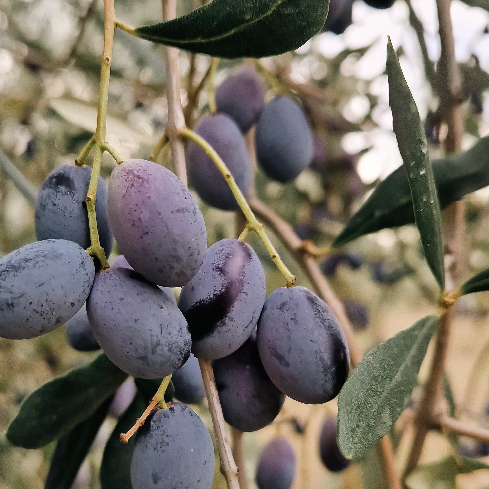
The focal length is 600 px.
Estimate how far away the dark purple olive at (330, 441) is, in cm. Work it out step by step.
Endpoints: (325, 420), (340, 471)
Actual size ≈ 1.9 cm
Size in the image = √((340 - 325)² + (471 - 420)²) = 53 px
Distance = focal length · actual size / size in the image = 600 · 1.9 / 53 = 21.5 cm
